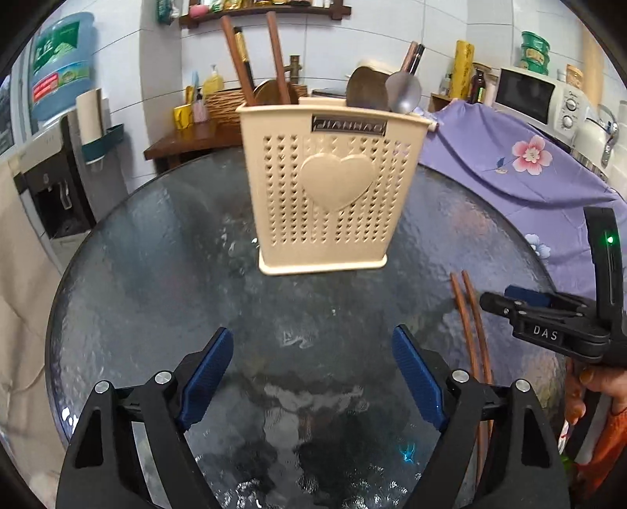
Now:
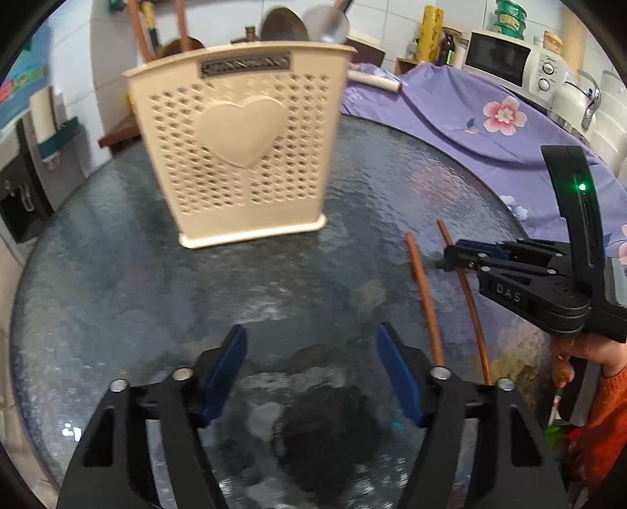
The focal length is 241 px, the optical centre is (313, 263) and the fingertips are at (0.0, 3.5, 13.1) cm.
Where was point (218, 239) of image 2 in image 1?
[295, 269]
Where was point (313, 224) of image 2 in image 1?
[377, 262]
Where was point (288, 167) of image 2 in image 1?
[369, 214]
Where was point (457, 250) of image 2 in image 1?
[495, 297]
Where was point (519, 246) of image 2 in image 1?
[555, 295]
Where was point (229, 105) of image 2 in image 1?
[331, 157]
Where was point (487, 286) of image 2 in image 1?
[524, 329]
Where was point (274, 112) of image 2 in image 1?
[366, 169]
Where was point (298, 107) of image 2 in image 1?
[385, 166]
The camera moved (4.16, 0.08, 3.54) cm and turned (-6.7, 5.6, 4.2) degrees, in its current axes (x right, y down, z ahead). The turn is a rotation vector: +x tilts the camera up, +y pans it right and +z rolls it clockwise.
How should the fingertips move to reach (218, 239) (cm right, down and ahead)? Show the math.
Same point in image 1: (295, 269)
Lens distortion: too large to triangulate
Depth by eye ≈ 19.6 cm
Right of the camera ≈ -8.1 cm
Down from the camera ≈ -2.1 cm
From the fingertips = (right, down, depth) - fingertips = (-8.1, -2.1, 19.6) - (0.0, 3.5, 13.1) = (-8.1, -5.6, 6.5) cm
Between the fingers? no
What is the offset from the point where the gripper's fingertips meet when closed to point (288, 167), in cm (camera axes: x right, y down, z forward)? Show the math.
Same point in image 1: (369, 214)
Lens distortion: small
With the camera's turn undone = (369, 214) rotated by (6.7, -5.6, -4.2) degrees = (341, 182)
Disparity in x = 341 - 288 = 53 px
Pixels from centre = 341 - 313 = 28 px
Depth = (focal length × move right - pixels from centre × move ahead) / disparity = (241 × 4.16 - 28 × 3.54) / 53 = (1002.56 - 99.12) / 53 = 903.44 / 53 = 17.0 cm
Right of the camera ≈ -1.8 cm
Down from the camera ≈ -7.2 cm
From the fingertips = (right, down, depth) - fingertips = (-1.8, -7.2, 17.0) - (0.0, 3.5, 13.1) = (-1.8, -10.7, 3.9) cm
Between the fingers? no
